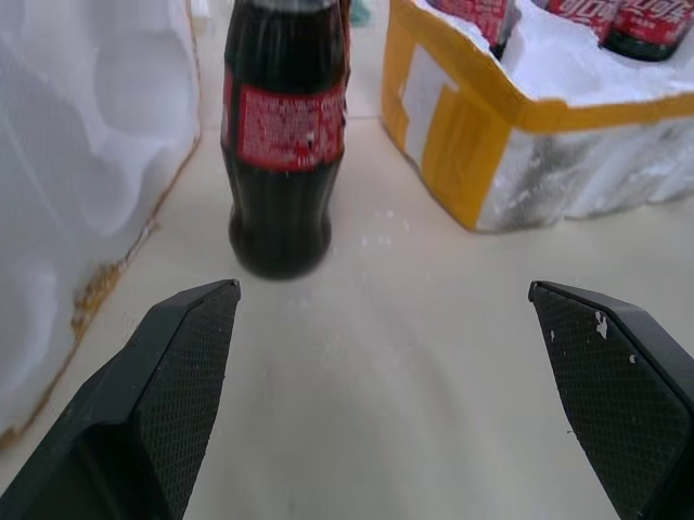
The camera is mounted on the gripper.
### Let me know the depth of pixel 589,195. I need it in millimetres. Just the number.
285

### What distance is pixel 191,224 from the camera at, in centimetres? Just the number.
24.6

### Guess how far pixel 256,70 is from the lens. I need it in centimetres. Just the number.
15.9

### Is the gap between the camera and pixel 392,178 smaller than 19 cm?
nope

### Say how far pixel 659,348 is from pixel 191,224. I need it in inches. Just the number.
9.0

